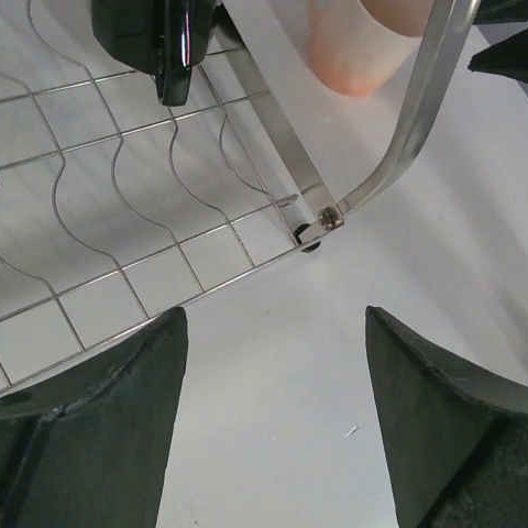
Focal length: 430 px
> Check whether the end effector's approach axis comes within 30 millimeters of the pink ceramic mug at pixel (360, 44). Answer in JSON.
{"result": false}
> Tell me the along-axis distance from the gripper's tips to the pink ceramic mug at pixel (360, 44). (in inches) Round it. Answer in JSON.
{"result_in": 11}
